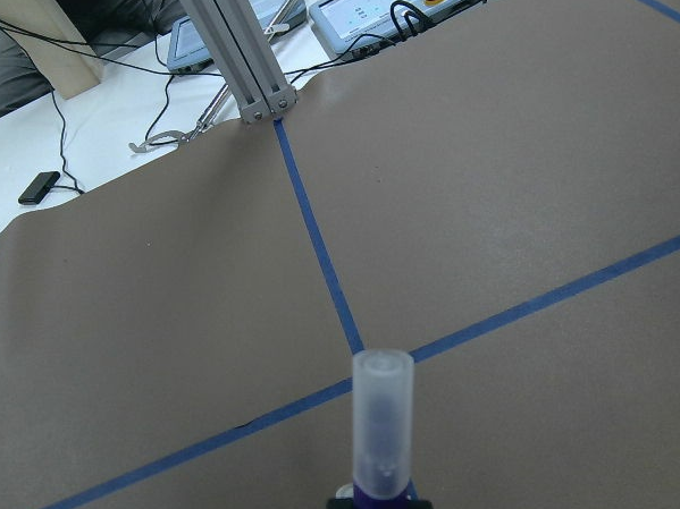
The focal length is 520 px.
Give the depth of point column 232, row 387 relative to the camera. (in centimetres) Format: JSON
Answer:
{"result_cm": 40.4}
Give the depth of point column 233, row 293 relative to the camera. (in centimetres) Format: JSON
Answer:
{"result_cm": 46.6}
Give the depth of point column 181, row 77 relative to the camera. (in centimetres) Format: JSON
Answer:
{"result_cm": 102.0}
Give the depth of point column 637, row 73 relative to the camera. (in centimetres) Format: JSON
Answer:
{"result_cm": 46.6}
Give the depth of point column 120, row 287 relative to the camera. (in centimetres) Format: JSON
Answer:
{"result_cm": 52.2}
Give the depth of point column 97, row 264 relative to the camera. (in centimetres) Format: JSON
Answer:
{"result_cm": 55.7}
